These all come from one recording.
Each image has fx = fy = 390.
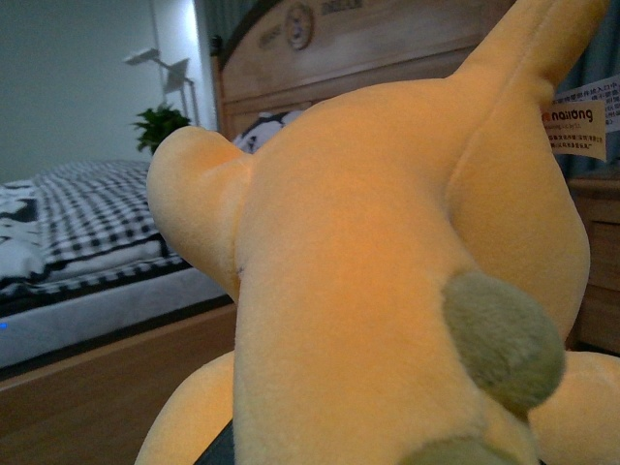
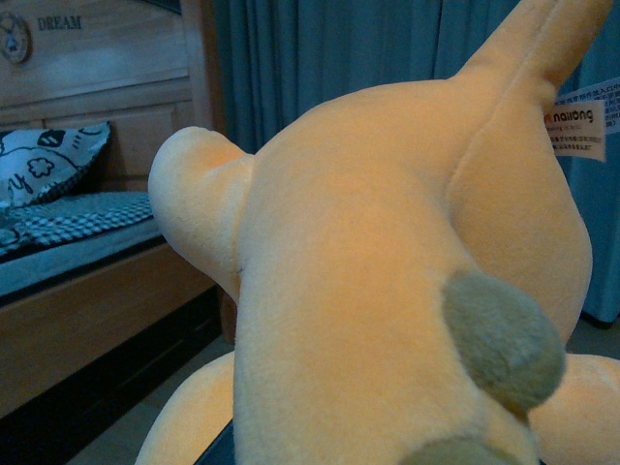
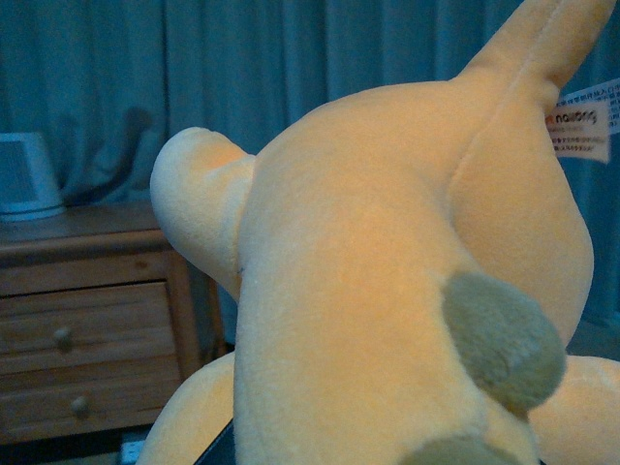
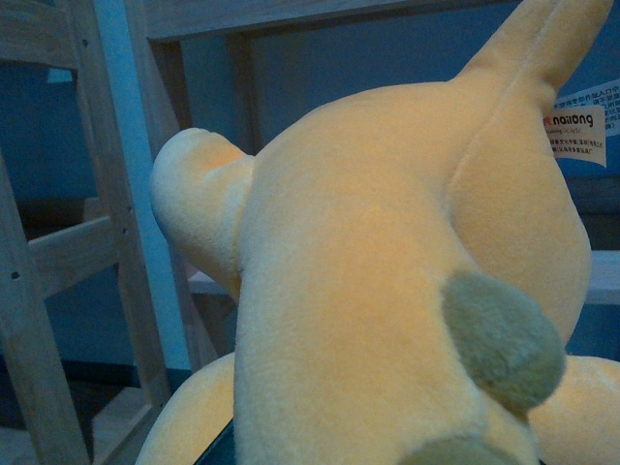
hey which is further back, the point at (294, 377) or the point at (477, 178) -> point at (477, 178)
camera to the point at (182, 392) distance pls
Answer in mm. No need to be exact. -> 113
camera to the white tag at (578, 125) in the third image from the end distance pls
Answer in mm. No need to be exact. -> 139
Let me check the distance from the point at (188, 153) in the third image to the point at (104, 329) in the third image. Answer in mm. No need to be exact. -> 656
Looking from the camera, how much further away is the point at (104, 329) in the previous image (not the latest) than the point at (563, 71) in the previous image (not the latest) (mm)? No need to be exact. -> 543
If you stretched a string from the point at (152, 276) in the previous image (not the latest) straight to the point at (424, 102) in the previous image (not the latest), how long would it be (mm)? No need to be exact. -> 631
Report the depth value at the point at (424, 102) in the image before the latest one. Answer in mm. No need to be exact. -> 114
